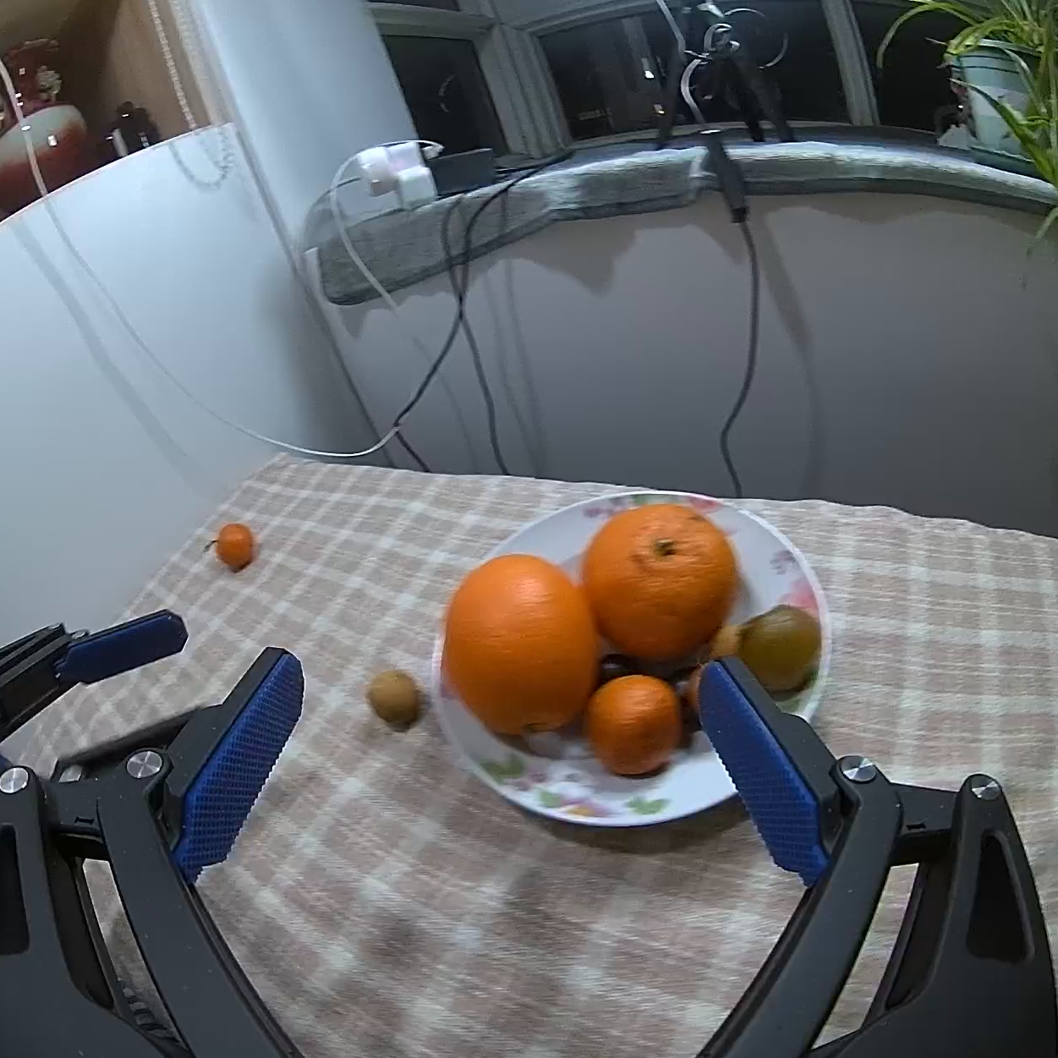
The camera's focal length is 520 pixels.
[request] With fake shallow focus locked on the nearest part of the scene, which of the green-brown kiwi @ <781, 649> or the small mandarin @ <236, 545> would look softer?
[reply] the small mandarin
[request] Sweeping the loose kiwi @ <394, 699> farther from the green-brown kiwi @ <781, 649>: fingers go on which side of the loose kiwi @ <394, 699>, right or left, in the camera view?
[reply] right
[request] If sunlight bounced off a mirror at the loose kiwi @ <394, 699> and landed on the green-brown kiwi @ <781, 649>, which way in the frame would the reflected light travel, left or right?
[reply] right
[request] If the robot was trying to centre the white floral plate @ <790, 556>, did its aim overshoot to the right?
[reply] no
